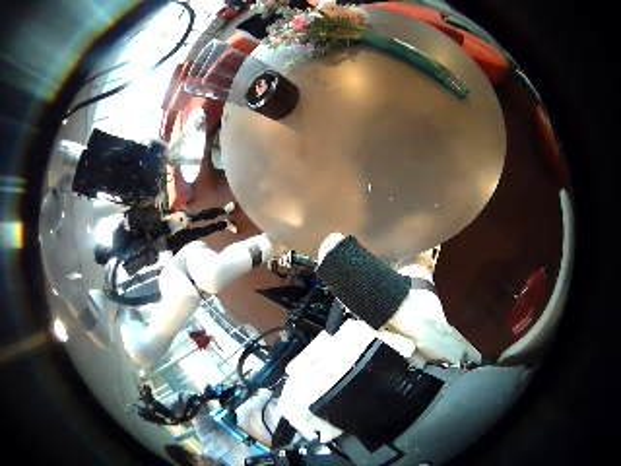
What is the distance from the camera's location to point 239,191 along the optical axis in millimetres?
492

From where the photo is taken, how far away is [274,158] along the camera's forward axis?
15.12 inches

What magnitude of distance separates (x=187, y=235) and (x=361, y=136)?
179.6 cm

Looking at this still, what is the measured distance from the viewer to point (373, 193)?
11.11 inches

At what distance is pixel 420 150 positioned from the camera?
0.212 m

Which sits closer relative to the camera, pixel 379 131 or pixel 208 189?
pixel 379 131

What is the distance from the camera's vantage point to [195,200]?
2.466 metres

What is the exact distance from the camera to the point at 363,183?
28.7cm

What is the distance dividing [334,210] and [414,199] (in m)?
0.172

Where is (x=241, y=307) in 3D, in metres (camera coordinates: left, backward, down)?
(1.237, -2.505, 1.520)

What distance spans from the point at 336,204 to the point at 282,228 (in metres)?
0.179

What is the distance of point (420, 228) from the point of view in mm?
248

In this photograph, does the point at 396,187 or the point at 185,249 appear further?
the point at 185,249

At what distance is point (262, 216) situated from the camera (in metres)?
0.459

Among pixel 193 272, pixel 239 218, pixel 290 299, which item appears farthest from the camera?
pixel 239 218

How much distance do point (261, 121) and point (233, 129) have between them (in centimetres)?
15.1

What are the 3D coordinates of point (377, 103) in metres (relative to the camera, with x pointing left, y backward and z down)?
(-0.149, -0.224, -0.260)

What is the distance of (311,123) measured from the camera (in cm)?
30.7

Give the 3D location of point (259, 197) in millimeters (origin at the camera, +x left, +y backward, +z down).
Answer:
(147, -448, -102)

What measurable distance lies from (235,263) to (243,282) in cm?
210.6

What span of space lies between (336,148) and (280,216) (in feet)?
0.775

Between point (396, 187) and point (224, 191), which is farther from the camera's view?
point (224, 191)

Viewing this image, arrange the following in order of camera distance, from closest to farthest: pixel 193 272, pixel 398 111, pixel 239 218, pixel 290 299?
pixel 398 111 → pixel 193 272 → pixel 290 299 → pixel 239 218
